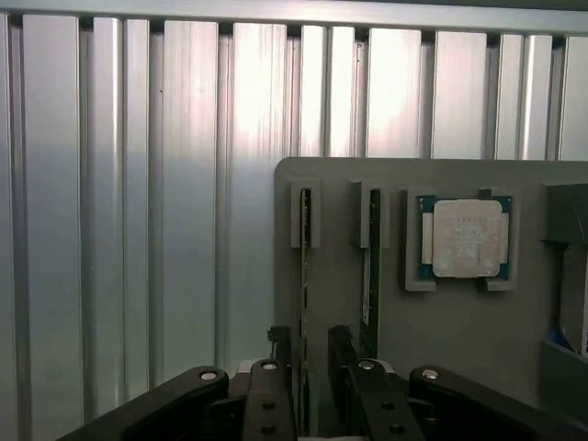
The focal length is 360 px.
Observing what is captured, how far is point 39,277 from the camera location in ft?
0.706

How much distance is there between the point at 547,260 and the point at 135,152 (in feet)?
0.828

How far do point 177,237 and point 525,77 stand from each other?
0.759 feet

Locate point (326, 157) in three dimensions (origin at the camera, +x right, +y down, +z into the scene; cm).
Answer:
(1.9, -3.9, 20.9)

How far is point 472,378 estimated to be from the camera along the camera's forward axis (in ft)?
0.706

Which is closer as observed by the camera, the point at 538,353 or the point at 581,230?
the point at 581,230

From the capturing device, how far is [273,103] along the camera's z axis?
0.700 ft

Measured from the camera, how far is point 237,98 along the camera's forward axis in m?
0.213

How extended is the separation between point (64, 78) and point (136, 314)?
0.146 m

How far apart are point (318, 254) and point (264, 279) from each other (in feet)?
0.119

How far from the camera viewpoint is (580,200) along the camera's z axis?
0.617 ft

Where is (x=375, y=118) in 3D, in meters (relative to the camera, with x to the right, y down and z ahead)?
(0.049, -0.063, 0.215)

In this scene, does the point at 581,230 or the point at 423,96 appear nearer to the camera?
the point at 581,230

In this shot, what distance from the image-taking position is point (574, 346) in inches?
7.76

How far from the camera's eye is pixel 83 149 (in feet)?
0.699

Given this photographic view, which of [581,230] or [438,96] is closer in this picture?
[581,230]

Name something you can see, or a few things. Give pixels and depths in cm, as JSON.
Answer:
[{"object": "flat grey plastic holder", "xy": [460, 349], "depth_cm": 21.4}, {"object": "ram", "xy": [305, 267], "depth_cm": 19.9}, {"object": "square silver processor chip", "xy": [464, 236], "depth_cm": 19.8}]

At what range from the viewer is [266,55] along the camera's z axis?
212 mm
